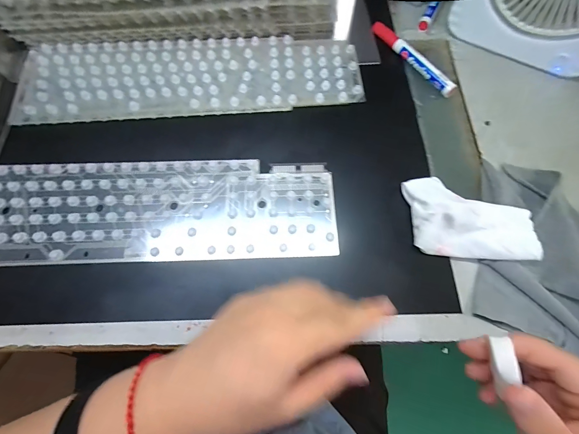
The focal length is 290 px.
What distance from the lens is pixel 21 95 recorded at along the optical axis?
355 mm

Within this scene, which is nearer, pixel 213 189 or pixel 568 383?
pixel 568 383

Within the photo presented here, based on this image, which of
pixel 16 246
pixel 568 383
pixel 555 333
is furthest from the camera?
pixel 16 246

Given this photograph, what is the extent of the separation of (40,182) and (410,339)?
1.338 feet

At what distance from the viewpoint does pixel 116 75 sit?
1.201 ft

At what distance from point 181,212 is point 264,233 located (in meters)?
0.091

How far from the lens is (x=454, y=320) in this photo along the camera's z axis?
0.878ft

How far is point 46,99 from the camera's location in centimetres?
35.1

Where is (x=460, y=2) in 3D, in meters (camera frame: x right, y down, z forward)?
(0.223, -0.279, 0.369)

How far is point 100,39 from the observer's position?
384 millimetres

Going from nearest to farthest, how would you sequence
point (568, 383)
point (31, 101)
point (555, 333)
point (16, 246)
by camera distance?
1. point (568, 383)
2. point (555, 333)
3. point (16, 246)
4. point (31, 101)

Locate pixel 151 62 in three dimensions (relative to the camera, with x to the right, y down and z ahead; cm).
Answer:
(-17.7, -19.9, 37.1)

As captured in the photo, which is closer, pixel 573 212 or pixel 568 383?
pixel 568 383

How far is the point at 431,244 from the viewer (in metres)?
0.280

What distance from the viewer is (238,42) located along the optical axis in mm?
383

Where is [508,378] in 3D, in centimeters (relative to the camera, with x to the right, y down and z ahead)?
(13.1, 9.6, 17.1)

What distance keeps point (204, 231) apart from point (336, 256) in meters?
0.135

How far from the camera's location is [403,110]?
1.154ft

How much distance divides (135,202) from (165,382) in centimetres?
18.9

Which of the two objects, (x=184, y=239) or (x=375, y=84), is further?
(x=375, y=84)

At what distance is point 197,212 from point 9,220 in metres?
0.191

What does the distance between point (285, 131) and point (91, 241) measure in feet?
0.771

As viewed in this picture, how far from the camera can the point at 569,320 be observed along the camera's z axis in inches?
10.17
